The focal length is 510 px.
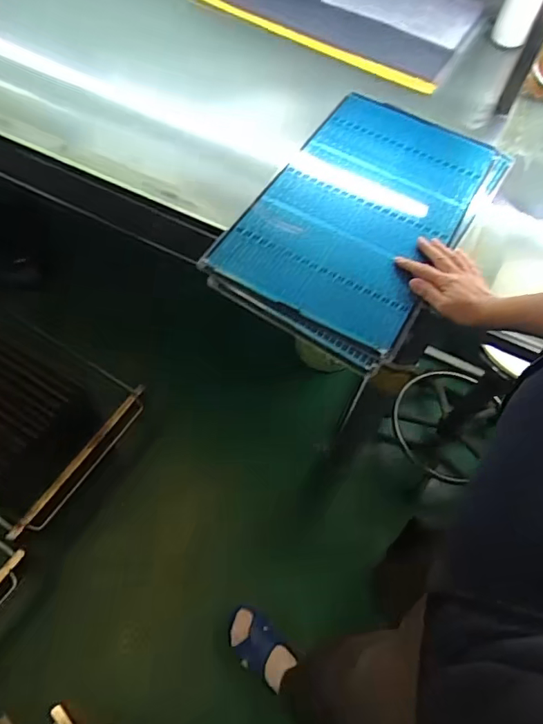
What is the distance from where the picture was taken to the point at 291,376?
4.124 feet

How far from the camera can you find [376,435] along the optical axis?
55.14 inches

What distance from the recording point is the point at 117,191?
0.821 metres

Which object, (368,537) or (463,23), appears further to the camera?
(368,537)

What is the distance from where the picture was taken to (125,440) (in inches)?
50.00

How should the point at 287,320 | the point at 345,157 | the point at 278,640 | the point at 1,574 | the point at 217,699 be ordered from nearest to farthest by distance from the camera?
the point at 287,320 → the point at 345,157 → the point at 1,574 → the point at 278,640 → the point at 217,699

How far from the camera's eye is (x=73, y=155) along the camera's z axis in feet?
2.669

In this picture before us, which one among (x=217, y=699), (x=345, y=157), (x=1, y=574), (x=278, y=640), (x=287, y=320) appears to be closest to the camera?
(x=287, y=320)

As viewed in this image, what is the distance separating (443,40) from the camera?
1.059 m

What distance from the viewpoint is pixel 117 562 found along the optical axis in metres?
1.333

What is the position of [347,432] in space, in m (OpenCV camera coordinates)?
(0.204, 0.189, 1.389)

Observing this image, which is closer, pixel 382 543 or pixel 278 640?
pixel 278 640

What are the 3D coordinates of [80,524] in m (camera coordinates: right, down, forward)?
(-0.479, 0.408, 1.290)

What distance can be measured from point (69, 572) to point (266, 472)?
0.553m

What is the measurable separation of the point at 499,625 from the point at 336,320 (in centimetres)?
48.5

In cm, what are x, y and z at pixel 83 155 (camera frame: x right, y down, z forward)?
(-29.1, -31.9, 79.5)

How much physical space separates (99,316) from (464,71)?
86.9 centimetres

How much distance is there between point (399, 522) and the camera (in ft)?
4.608

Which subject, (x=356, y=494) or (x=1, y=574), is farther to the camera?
(x=356, y=494)

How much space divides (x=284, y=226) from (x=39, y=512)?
78.6 centimetres

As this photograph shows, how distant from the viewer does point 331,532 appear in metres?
1.421

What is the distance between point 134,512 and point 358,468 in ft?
1.983

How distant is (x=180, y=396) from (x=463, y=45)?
958 mm
